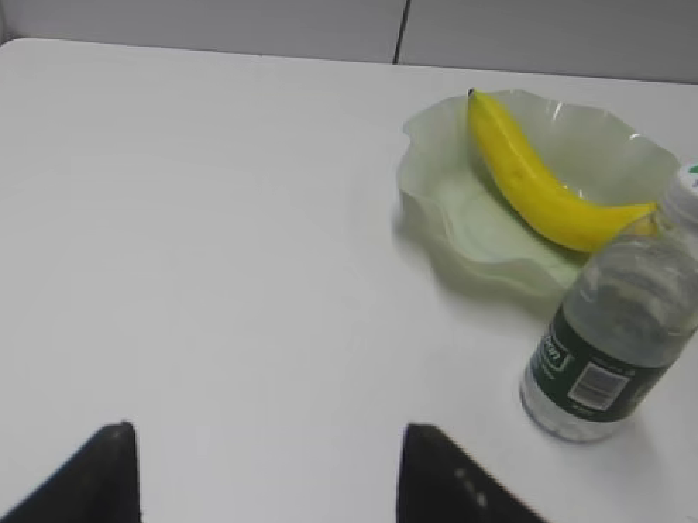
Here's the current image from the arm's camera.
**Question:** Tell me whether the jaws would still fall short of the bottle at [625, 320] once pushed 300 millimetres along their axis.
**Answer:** no

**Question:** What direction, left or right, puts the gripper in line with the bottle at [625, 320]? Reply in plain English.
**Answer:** In the photo, the bottle at [625, 320] is found to the right of the gripper.

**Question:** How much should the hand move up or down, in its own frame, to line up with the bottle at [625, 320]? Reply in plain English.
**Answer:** The gripper's vertical error to the bottle at [625, 320], expressed in its own frame, is 64 millimetres down.

